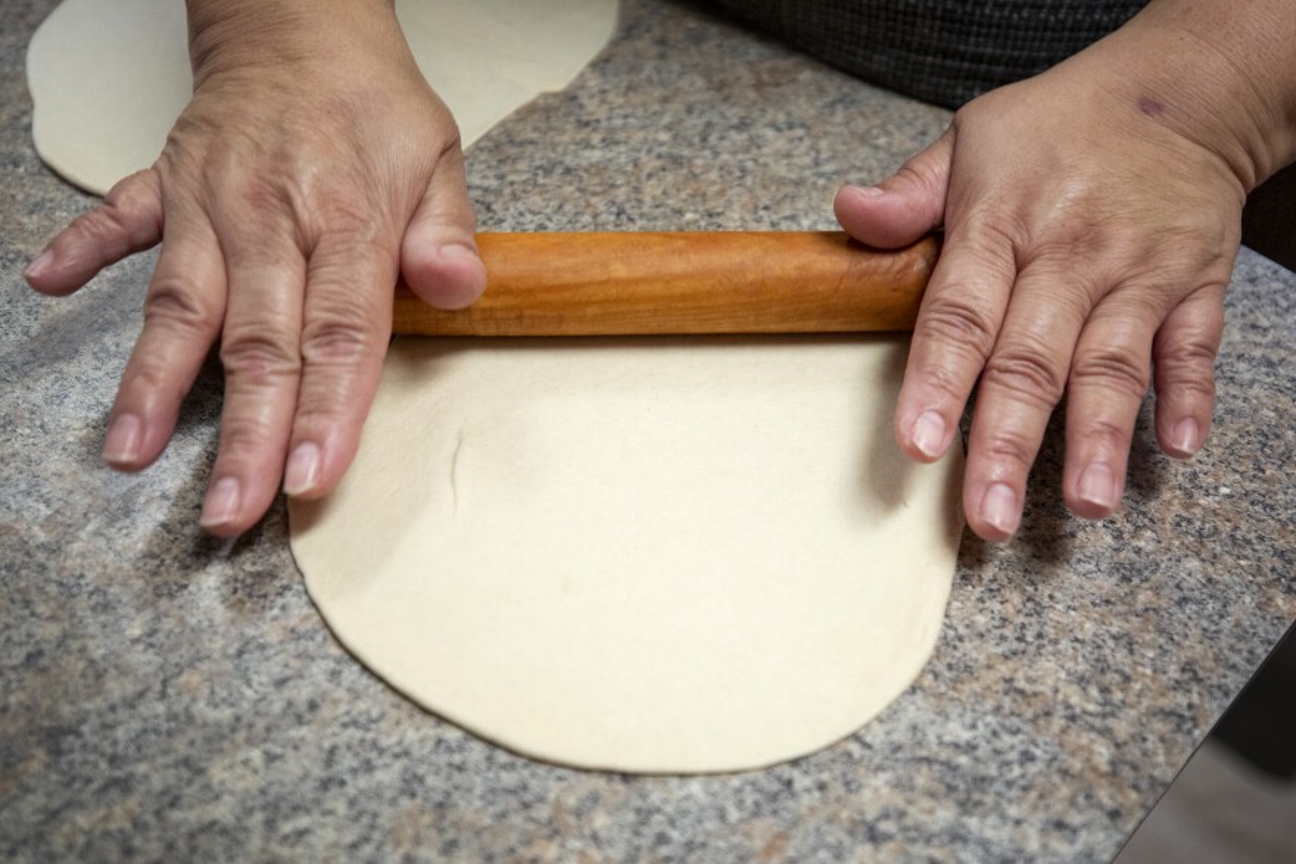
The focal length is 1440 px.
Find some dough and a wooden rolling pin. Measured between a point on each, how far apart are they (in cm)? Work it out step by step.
Dough: at (636, 543), depth ≈ 46.3 cm
Wooden rolling pin: at (681, 284), depth ≈ 50.0 cm
Gap across the image ≈ 8.9 cm
Depth gap = 50.0 − 46.3 = 3.7 cm
Straight-line distance = √(gap across the image² + depth gap²) = √(8.9² + 3.7²) = 9.6 cm
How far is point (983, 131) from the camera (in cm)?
50.4
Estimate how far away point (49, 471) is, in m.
0.498
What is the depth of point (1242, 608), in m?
0.475
